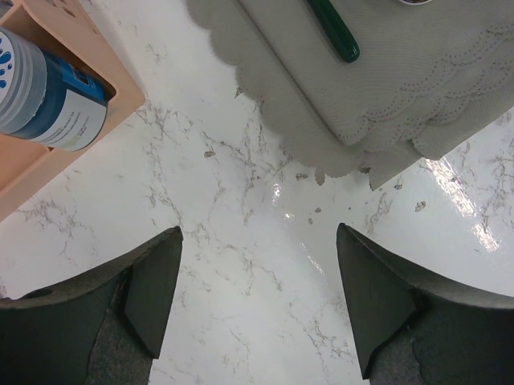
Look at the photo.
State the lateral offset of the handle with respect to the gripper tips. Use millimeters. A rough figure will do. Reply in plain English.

For the handle: 66 mm to the right.

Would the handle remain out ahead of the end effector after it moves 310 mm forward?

no

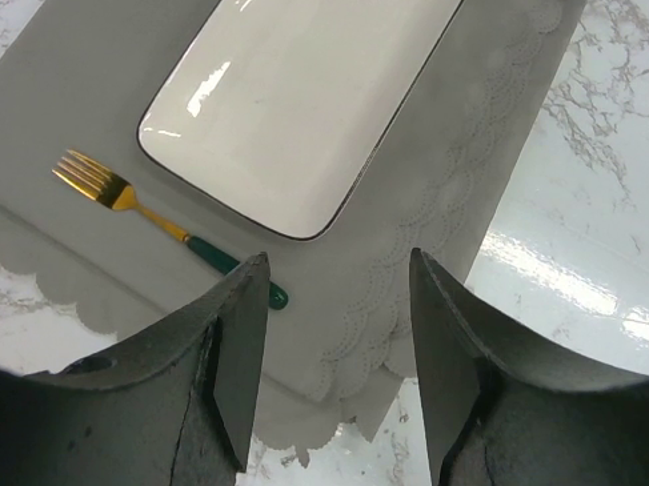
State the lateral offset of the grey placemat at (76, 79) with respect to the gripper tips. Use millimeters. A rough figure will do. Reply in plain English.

For the grey placemat: 203 mm to the left.

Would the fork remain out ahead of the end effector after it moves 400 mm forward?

no

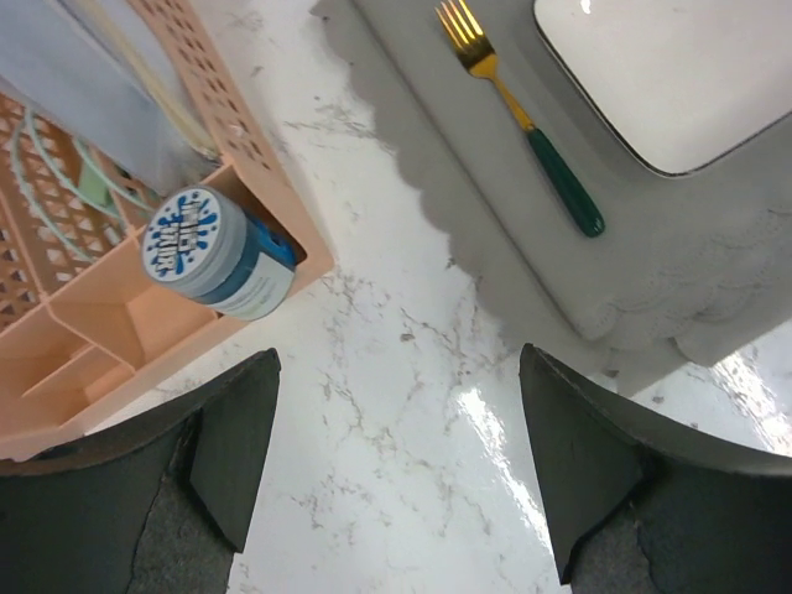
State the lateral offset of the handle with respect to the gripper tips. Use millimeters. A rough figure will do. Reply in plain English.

For the handle: 110 mm to the right.

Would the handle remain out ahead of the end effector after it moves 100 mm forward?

yes

